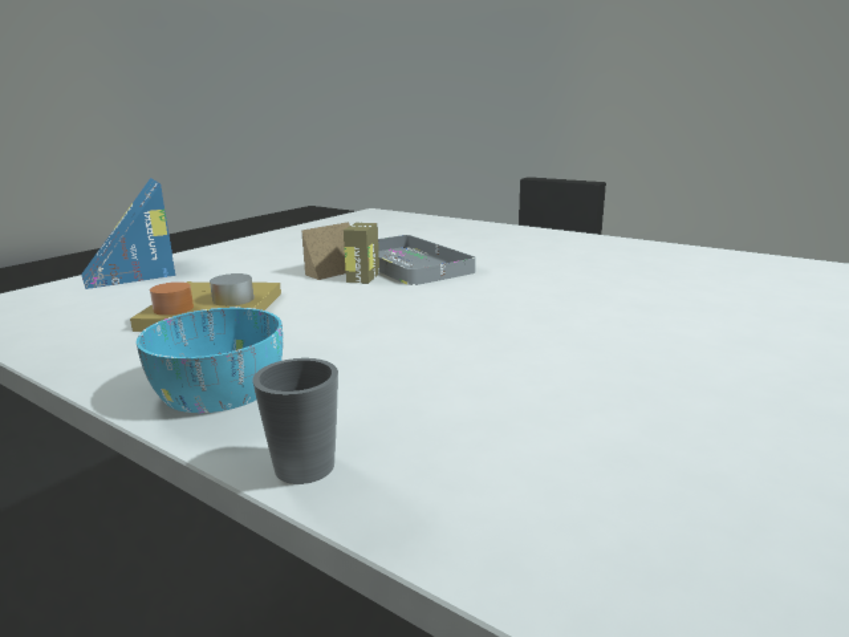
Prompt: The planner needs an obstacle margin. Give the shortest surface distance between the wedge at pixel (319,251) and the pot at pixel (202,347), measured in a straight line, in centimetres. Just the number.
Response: 29.8

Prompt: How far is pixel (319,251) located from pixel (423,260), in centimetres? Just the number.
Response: 17.9

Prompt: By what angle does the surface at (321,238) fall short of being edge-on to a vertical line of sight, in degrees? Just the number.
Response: 28

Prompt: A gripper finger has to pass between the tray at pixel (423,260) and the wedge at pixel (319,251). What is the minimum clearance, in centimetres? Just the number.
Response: 1.0

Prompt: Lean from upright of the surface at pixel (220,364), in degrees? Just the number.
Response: 2

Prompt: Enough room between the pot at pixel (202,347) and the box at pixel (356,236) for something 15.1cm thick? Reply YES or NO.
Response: YES

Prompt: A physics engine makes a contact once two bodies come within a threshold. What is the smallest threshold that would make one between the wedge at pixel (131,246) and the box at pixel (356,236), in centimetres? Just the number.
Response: 28.1

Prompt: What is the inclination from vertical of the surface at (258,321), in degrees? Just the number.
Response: 3

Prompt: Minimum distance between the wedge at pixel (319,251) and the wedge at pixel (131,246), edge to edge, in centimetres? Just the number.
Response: 20.6

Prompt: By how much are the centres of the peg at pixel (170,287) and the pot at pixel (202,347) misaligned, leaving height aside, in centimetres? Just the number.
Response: 21.6

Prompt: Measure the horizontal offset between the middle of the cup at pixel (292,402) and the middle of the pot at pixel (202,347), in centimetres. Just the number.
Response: 17.2

